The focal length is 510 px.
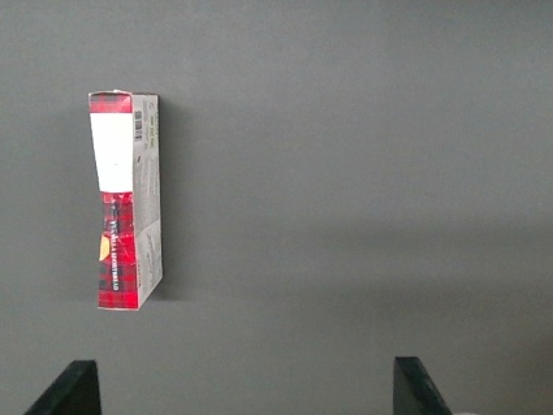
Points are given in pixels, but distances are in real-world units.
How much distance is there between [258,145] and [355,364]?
28.1 centimetres

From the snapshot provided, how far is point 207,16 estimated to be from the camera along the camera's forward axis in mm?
512

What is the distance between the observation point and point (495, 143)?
21.13 inches

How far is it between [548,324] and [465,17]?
1.170ft

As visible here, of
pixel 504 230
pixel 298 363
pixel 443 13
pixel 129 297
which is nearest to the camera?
pixel 129 297

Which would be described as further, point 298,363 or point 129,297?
point 298,363

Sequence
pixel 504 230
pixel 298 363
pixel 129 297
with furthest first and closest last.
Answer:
pixel 298 363
pixel 504 230
pixel 129 297

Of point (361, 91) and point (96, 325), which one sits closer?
point (361, 91)

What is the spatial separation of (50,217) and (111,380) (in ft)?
0.69

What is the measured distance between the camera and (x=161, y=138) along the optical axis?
1.772 feet

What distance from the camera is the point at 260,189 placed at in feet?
1.81

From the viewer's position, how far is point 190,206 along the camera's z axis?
557mm

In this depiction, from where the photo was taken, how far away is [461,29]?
0.51 m

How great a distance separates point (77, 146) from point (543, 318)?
0.56m

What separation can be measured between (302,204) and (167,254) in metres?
0.16

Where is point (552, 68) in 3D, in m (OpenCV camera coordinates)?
(0.287, -0.145, 0.519)

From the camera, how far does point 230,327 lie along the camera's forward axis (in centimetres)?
58.5

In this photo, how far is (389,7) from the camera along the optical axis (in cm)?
50.8

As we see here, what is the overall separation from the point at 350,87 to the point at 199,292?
11.06 inches

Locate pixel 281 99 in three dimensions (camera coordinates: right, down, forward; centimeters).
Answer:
(0.6, -11.4, 53.0)

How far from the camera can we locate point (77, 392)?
0.12 m

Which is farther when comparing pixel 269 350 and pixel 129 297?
pixel 269 350

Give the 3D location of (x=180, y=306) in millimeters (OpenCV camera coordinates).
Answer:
(-110, 113, 580)
